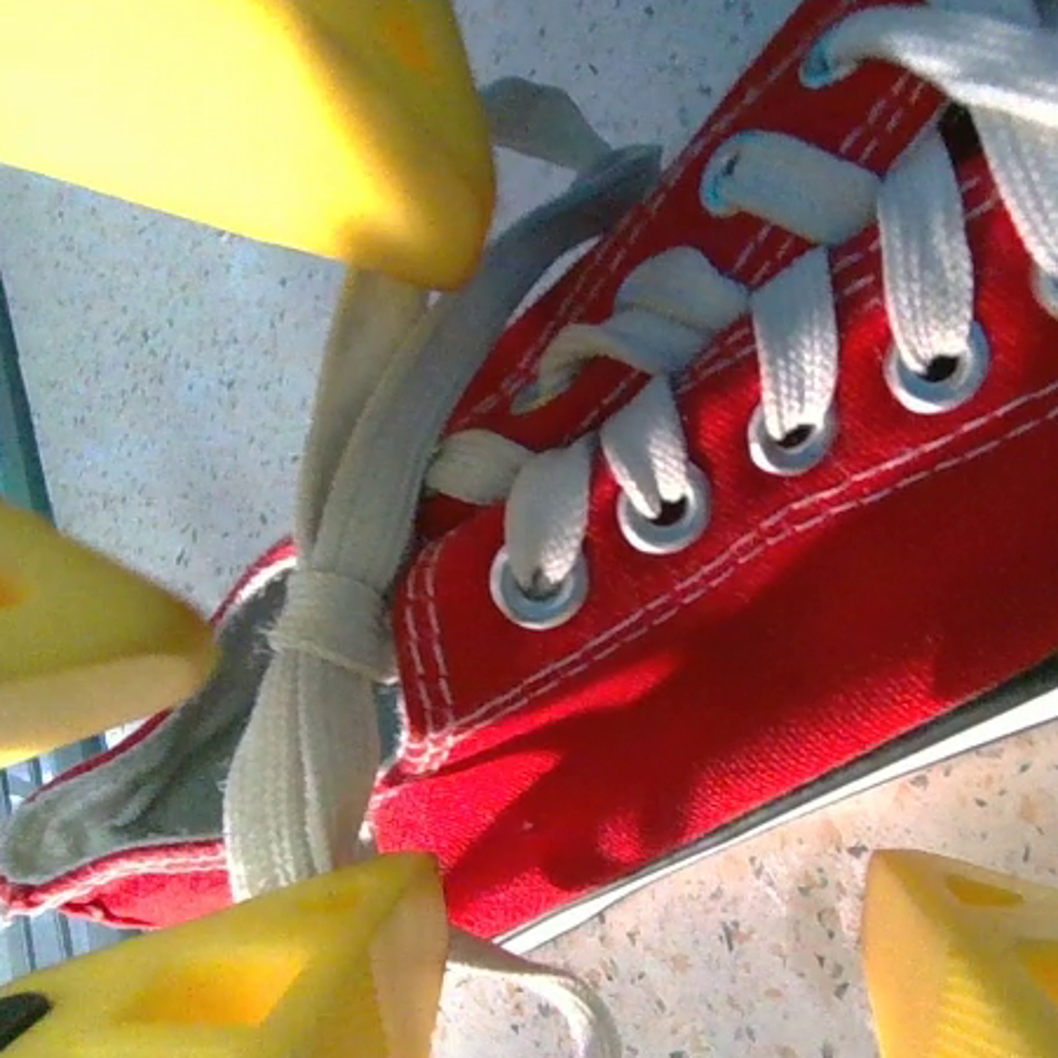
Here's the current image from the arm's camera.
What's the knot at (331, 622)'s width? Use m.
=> 0.011
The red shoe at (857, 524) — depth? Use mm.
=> 98
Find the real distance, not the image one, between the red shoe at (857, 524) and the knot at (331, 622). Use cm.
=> 5.5
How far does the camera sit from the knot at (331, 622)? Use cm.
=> 9.2
